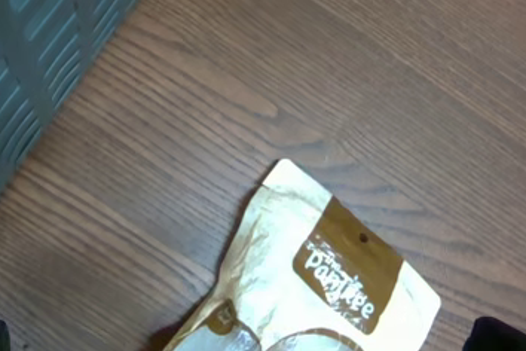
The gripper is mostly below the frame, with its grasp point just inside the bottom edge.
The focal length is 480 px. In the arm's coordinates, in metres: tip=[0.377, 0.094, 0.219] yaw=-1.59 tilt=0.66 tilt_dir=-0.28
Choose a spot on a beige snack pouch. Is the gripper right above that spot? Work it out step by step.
Beige snack pouch: at (317, 310)
Where the gripper would land: (159, 278)
Gap right in the image ≈ 0.094 m
Gap up in the image ≈ -0.016 m
Image right, in the arm's axes = (cos(yaw), sin(yaw)) = (cos(-1.59), sin(-1.59)) = (-0.019, -1.000)
Image up, in the arm's axes = (-sin(yaw), cos(yaw)) = (1.000, -0.019)
Move = gap right × image right + gap up × image up = 0.094 × (-0.019, -1.000) + (-0.016) × (1.000, -0.019) = (-0.018, -0.094) m
New position = tip + move = (0.377, 0.094) + (-0.018, -0.094) = (0.359, 0.000) m
Distance to move = √((-0.018)² + (-0.094)²) = 0.096 m
Lined up (within 0.02 m)? 0.096 ≥ 0.02, so no
